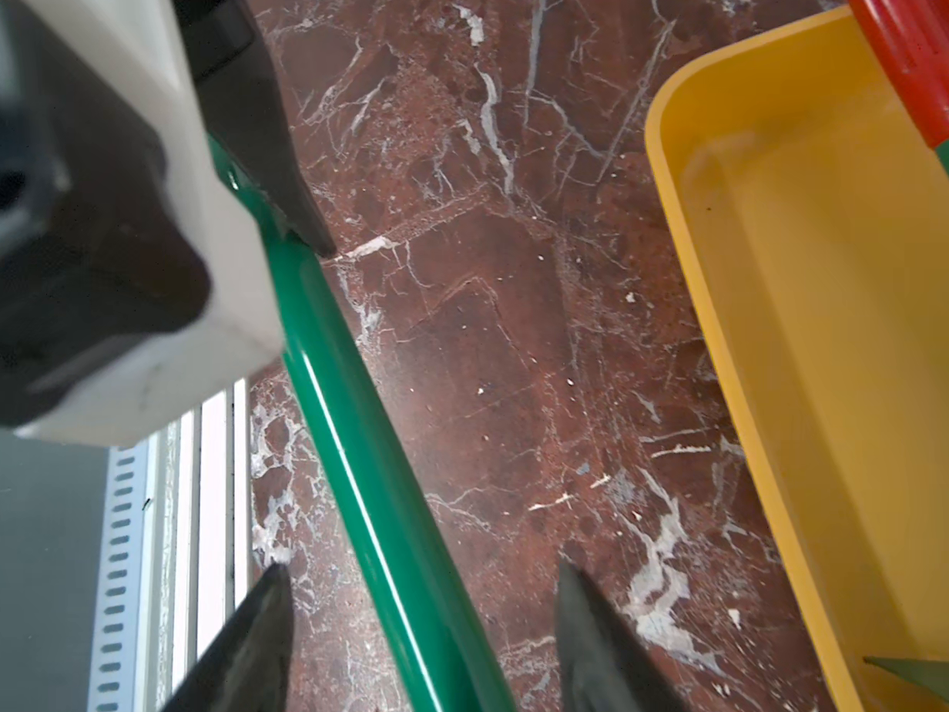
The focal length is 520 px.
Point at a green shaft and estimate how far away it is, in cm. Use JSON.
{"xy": [464, 704], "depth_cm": 11.4}
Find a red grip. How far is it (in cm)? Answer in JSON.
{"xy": [895, 14], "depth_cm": 25.8}
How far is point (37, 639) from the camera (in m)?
0.39
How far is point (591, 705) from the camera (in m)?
0.08
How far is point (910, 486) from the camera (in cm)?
26.3
